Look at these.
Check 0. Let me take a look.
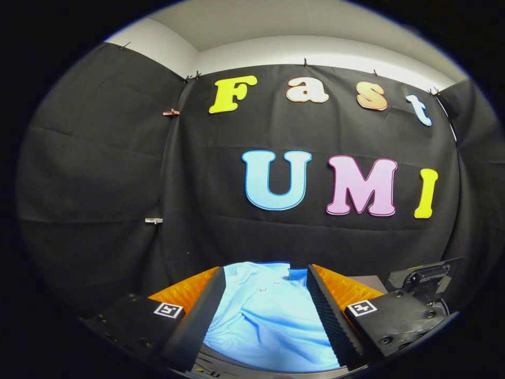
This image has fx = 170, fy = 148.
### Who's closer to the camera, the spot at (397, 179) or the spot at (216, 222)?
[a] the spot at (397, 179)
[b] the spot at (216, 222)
a

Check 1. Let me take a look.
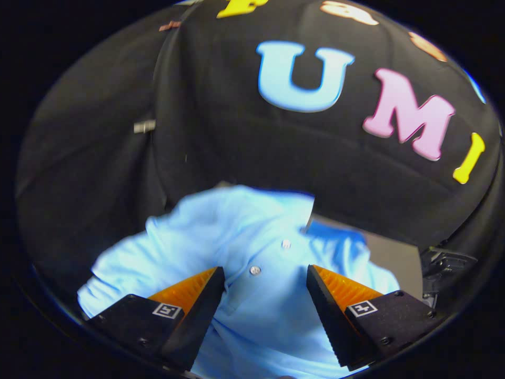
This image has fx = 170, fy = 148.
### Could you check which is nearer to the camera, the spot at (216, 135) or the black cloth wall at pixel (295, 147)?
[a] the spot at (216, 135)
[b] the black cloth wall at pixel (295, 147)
b

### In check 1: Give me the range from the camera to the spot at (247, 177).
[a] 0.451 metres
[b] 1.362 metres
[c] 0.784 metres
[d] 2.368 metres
c

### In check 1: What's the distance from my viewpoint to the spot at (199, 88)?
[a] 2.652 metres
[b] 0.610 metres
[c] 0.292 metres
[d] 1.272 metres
b

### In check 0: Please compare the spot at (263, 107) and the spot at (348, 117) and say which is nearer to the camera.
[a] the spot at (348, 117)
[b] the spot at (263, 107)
a

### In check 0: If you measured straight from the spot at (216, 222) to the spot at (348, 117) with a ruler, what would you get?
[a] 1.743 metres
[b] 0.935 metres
b

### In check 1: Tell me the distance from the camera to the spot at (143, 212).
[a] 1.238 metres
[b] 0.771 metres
b

